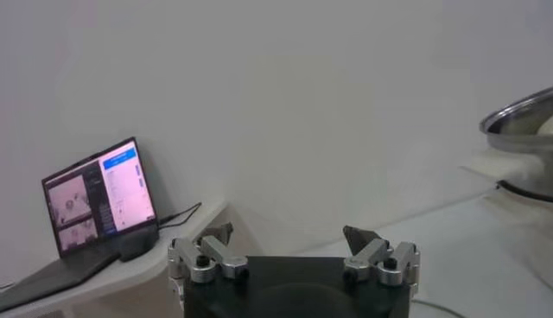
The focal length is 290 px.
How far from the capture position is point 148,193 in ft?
2.41

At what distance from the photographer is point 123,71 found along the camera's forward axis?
72.7 centimetres

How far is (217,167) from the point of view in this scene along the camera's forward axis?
0.74m

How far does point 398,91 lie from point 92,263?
2.452 feet

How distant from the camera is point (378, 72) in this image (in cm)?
63.1

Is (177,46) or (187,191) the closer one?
(177,46)

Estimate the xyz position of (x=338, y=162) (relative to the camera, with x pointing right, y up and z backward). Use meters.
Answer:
(0.146, -0.007, -0.690)

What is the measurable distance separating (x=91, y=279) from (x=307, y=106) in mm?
559

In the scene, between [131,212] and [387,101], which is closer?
[387,101]

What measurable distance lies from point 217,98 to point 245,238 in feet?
1.24

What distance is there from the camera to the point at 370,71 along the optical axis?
2.080 ft

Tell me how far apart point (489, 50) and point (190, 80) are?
670 mm

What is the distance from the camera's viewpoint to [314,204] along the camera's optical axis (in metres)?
0.72

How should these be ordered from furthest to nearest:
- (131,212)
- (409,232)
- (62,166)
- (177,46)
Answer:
(62,166)
(131,212)
(177,46)
(409,232)

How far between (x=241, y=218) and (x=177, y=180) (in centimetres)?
20.3

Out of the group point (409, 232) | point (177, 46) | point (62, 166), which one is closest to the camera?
point (409, 232)

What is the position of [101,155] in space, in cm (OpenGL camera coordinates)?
(-48.2, 1.4, -77.1)

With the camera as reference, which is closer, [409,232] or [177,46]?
[409,232]

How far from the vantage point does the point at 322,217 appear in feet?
2.38

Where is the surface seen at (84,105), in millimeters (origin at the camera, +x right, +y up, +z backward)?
(-527, 147, -766)

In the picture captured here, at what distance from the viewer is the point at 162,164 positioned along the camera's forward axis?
0.77m

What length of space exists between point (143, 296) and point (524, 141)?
0.94 meters

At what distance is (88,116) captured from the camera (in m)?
0.77
